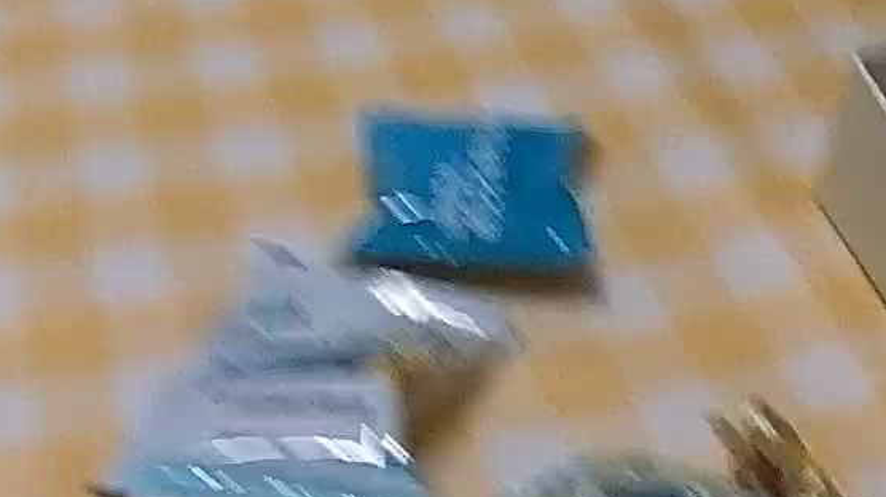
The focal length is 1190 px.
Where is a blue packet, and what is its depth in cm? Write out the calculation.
Location: (467, 198)
Endpoints: (370, 189), (577, 201)
Apparent span = sqrt((577 - 370)^2 + (201 - 189)^2) = 207 px
True span ≈ 5.3 cm
Distance = focal length * true span / apparent span = 1190 * 5.3 / 207 = 30.5 cm
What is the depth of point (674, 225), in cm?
31.7
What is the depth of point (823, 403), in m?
0.279
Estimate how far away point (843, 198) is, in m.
0.306
